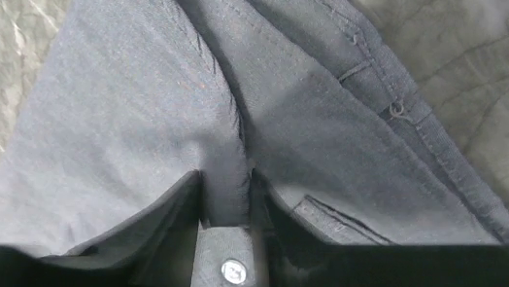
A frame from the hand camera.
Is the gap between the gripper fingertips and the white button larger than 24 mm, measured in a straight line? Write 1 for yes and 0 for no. 1
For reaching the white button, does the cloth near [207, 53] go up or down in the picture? Down.
